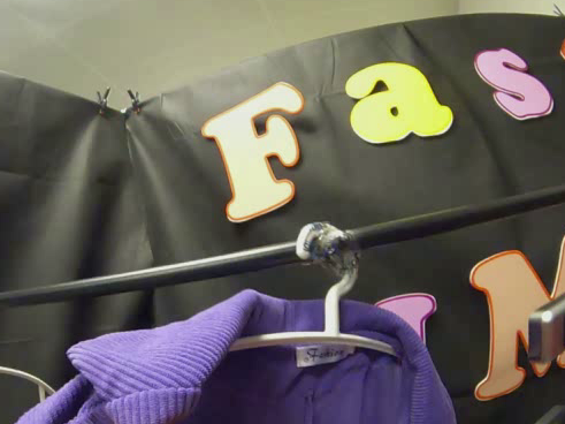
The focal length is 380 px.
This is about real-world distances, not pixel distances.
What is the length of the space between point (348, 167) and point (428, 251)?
24.5cm

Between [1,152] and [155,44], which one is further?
[155,44]

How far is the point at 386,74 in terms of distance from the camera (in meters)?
0.778

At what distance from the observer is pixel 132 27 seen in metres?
1.461

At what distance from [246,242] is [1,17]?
157.3cm

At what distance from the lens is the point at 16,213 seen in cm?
55.4

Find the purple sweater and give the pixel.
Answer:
(322, 400)

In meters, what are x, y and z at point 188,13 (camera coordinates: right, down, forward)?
(-0.329, -1.063, 1.465)

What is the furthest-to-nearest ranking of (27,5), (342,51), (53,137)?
(27,5) → (342,51) → (53,137)

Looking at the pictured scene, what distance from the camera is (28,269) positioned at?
1.764 ft

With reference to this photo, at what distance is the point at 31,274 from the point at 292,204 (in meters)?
0.541

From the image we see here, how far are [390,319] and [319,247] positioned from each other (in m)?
0.079

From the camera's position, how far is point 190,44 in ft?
5.126

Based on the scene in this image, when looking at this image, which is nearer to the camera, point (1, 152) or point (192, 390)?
point (192, 390)

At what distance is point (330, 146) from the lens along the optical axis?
0.775 meters

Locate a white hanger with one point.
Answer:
(325, 337)

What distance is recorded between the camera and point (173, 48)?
156.8 centimetres

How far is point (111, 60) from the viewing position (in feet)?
5.103

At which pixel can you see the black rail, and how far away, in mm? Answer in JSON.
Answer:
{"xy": [138, 279], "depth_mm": 257}

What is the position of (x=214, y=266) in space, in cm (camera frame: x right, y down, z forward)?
(-4.9, 4.5, 26.1)
